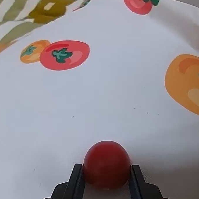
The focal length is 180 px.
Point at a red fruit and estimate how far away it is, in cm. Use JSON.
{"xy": [107, 164], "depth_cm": 10.6}
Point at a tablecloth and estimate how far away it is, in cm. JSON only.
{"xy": [79, 109], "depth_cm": 15.6}
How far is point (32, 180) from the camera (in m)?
0.125
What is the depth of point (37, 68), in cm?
18.7
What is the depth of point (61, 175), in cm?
12.7
